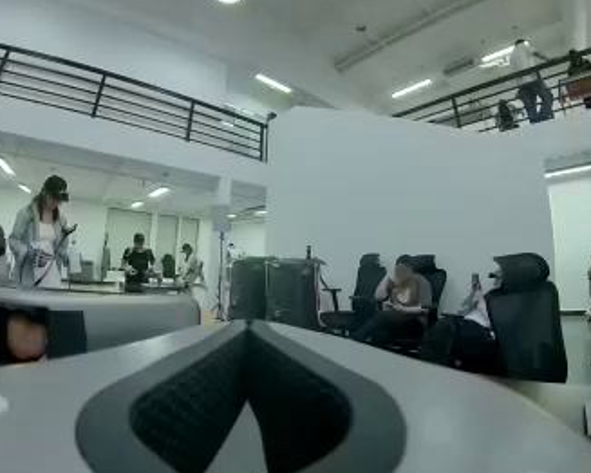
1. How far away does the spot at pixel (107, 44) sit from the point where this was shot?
Roughly 3304 millimetres from the viewpoint.
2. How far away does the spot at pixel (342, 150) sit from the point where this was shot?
Roughly 3694 millimetres from the viewpoint.
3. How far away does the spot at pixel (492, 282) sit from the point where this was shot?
Roughly 2273 millimetres from the viewpoint.
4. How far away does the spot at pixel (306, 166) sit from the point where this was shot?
Roughly 4184 millimetres from the viewpoint.
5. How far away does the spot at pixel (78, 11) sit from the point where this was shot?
Roughly 2891 millimetres from the viewpoint.
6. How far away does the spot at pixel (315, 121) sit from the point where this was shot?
Roughly 4144 millimetres from the viewpoint.
